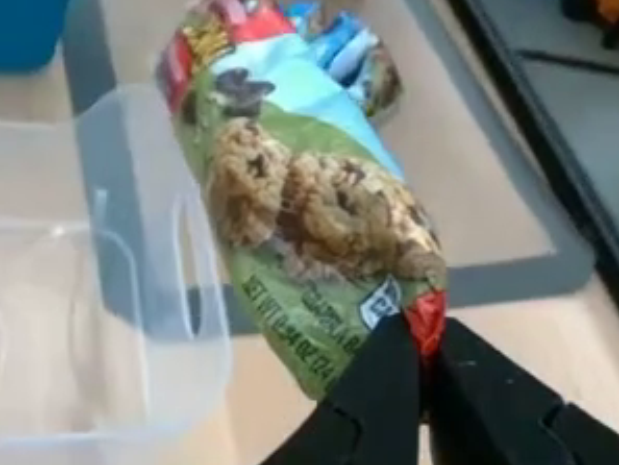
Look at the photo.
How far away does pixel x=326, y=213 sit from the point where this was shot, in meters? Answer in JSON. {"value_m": 0.110}
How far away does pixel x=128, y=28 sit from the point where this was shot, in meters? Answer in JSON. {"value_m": 0.395}
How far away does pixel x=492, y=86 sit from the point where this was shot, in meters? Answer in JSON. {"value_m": 0.487}
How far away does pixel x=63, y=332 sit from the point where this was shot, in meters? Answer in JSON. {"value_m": 0.273}
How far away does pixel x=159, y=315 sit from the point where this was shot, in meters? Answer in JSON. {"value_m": 0.292}
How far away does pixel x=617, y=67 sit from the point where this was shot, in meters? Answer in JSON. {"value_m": 2.183}
